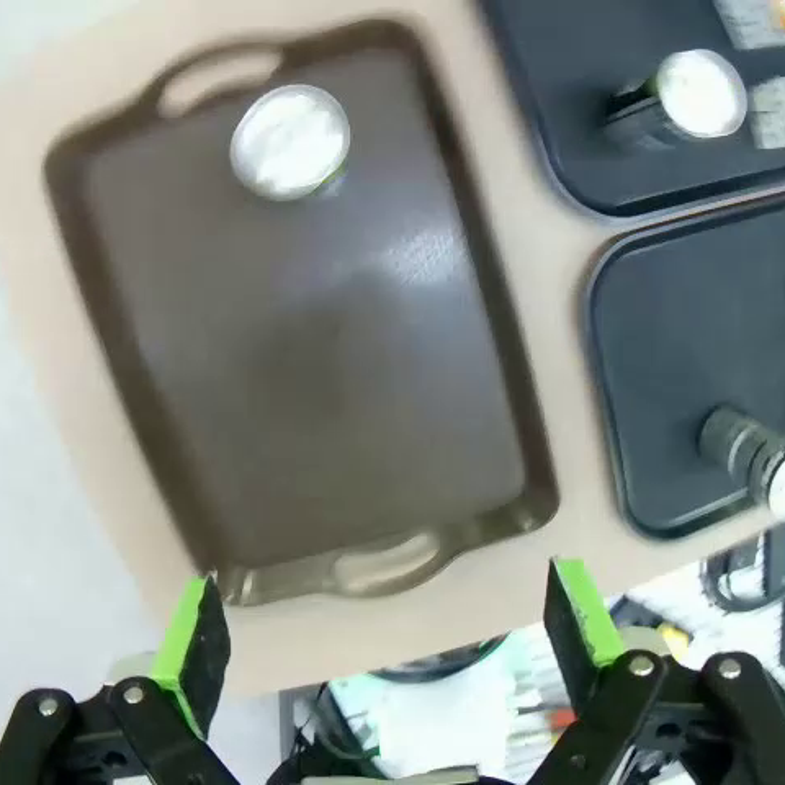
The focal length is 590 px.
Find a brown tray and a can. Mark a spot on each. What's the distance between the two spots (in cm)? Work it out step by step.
Brown tray: at (318, 360), depth: about 41.8 cm
Can: at (692, 98), depth: about 26.1 cm
Offset across the image: about 25.3 cm
Depth offset = 41.8 - 26.1 = 15.7 cm
Straight-line distance = sqrt(offset across the image^2 + depth offset^2) = sqrt(25.3^2 + 15.7^2) = 29.8 cm
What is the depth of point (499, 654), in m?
0.67
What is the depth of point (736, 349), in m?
0.42
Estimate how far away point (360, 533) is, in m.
0.46
